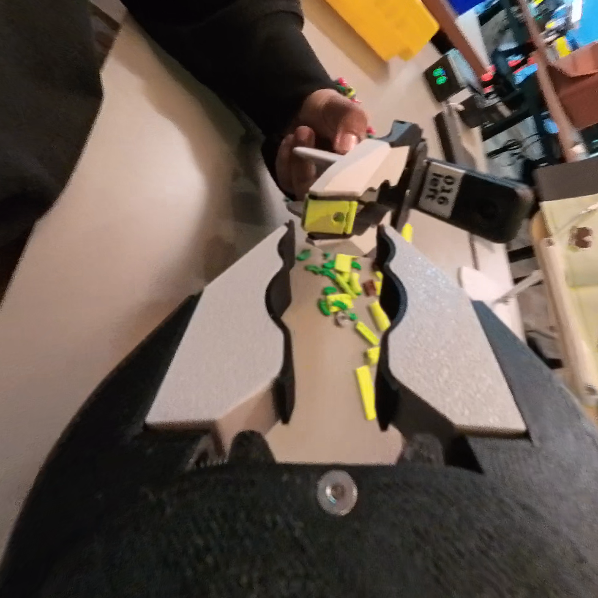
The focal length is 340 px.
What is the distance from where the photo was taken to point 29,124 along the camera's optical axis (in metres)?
0.184

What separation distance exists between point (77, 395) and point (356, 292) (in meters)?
0.240

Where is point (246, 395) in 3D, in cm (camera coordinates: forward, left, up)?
(7.2, 0.9, -1.8)

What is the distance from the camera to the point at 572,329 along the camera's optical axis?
0.386 meters

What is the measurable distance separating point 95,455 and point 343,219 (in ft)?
0.405

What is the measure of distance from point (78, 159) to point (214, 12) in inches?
6.09

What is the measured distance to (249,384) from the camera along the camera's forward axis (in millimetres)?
74

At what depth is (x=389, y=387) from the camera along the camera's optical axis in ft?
0.238

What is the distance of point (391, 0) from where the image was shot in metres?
0.437

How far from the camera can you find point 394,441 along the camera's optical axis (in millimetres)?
353

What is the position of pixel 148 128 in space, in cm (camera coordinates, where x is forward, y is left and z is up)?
(25.8, 11.0, 13.0)

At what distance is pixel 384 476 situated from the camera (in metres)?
0.054

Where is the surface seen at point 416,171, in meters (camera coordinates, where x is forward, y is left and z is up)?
(0.232, -0.089, 0.094)

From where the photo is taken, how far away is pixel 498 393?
6.7 cm

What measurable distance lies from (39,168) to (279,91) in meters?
0.175

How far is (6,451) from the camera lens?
18.8 centimetres

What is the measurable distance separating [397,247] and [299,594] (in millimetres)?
90

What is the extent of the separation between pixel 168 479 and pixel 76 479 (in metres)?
0.015
